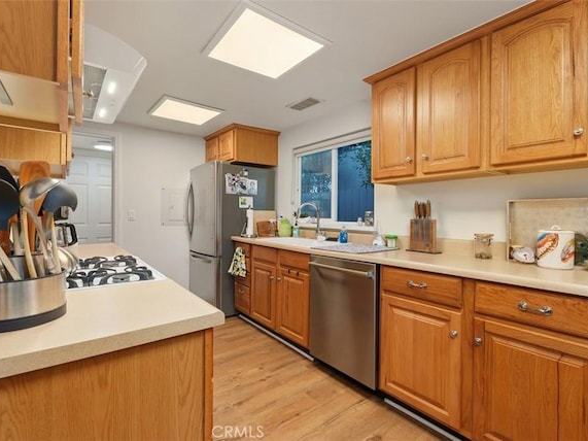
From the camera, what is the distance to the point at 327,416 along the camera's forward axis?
1689 millimetres

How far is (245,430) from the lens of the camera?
1563mm

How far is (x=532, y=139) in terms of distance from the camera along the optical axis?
60.0 inches

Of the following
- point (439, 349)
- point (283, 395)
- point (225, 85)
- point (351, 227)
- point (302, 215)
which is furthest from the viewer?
point (302, 215)

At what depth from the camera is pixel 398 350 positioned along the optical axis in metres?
1.73

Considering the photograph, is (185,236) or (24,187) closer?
(24,187)

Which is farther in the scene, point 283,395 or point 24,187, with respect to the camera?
point 283,395

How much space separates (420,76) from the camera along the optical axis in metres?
1.96

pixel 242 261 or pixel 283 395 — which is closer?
pixel 283 395

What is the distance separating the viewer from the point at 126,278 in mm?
1166

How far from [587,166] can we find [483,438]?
1.42m

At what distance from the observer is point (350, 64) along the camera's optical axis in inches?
80.8

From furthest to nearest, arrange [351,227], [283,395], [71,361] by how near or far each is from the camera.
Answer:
[351,227]
[283,395]
[71,361]

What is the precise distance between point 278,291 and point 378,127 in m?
1.59

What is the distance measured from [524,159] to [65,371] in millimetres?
1997

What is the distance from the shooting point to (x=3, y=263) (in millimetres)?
603

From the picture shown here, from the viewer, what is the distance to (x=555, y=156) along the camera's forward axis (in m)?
1.46

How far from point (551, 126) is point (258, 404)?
7.02ft

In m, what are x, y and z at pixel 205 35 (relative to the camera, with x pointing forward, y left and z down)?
(1.71, 0.52, -1.08)

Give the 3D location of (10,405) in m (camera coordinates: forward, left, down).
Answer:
(0.55, 0.55, 0.36)

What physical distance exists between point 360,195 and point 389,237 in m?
0.61

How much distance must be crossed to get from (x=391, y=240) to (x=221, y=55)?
184 cm

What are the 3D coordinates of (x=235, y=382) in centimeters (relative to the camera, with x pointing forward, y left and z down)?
(199, 40, 110)
